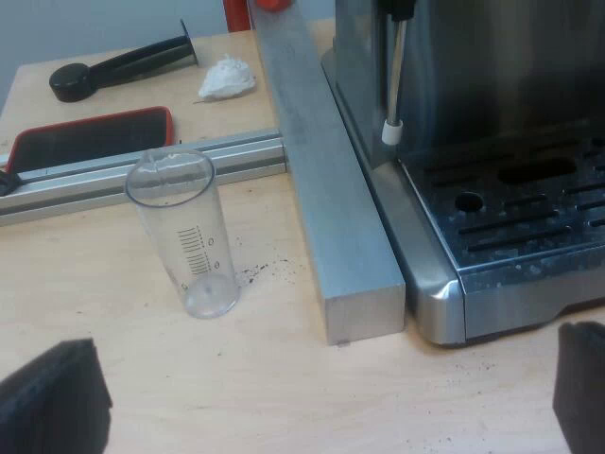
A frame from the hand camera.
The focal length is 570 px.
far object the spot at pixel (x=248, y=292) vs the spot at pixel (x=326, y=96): The spot at pixel (x=326, y=96)
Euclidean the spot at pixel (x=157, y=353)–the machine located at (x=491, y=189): 24.9 cm
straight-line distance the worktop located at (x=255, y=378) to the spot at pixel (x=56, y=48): 64.9 cm
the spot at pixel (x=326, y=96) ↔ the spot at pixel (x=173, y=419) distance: 29.0 cm
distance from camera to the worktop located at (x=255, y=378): 36.6 cm
